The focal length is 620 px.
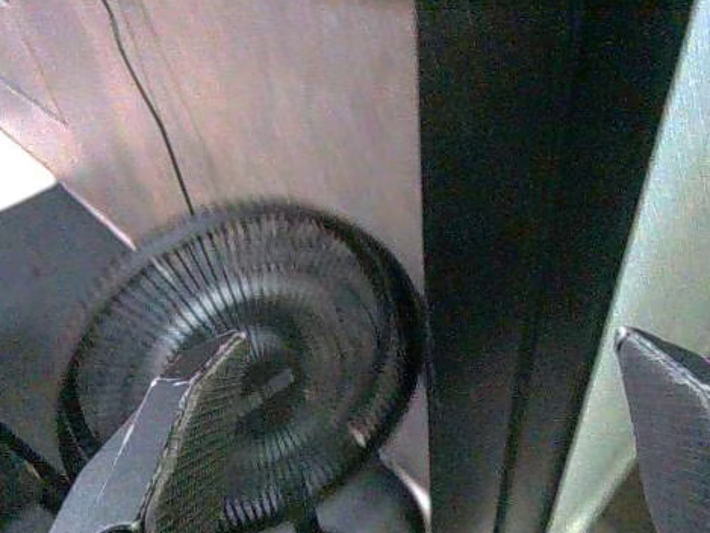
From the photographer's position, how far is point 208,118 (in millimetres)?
702

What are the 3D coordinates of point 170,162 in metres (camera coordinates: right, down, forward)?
(-0.256, -0.145, 0.861)

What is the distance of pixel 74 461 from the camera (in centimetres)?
47.1

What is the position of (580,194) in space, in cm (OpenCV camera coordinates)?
(11.9, -3.8, 31.9)

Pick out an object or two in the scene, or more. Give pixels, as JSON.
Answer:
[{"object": "floor fan", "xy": [249, 370]}]

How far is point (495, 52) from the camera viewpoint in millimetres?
293

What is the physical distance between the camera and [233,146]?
692 mm

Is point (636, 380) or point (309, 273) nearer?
point (636, 380)

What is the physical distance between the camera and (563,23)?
265 millimetres

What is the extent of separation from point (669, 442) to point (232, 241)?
0.445 meters

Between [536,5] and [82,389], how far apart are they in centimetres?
42.0

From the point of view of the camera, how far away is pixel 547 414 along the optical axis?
446 millimetres

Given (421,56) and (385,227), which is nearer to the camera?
(421,56)

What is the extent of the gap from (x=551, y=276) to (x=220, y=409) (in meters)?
0.300

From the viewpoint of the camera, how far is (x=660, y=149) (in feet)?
0.968

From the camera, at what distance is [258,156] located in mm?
659

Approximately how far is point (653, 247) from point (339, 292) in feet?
0.880
